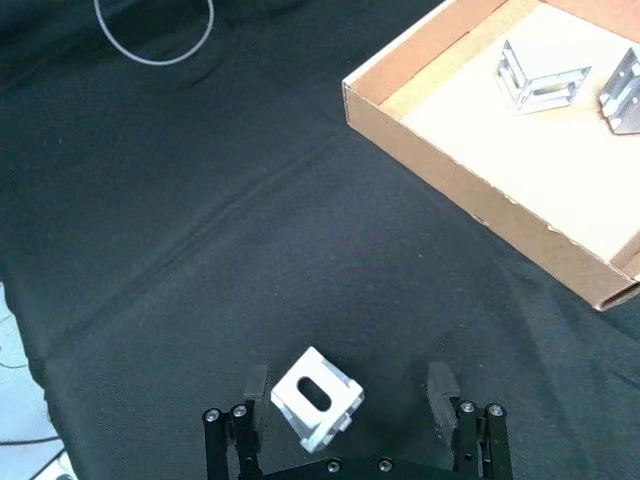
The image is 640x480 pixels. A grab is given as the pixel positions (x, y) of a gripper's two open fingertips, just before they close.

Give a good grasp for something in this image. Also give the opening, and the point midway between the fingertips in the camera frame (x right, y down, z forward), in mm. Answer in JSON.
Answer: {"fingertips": [[497, 56], [537, 123]], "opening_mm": 67, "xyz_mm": [138, -107, 274]}

